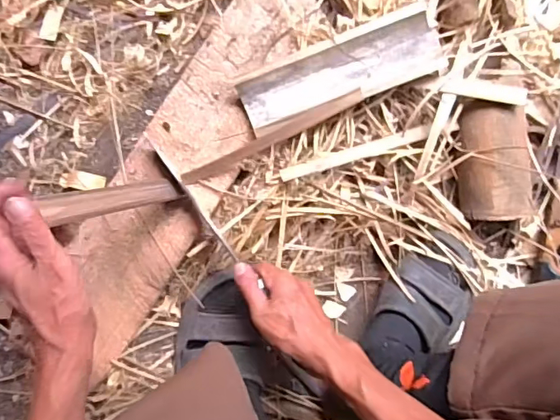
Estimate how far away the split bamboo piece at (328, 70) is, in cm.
57.7
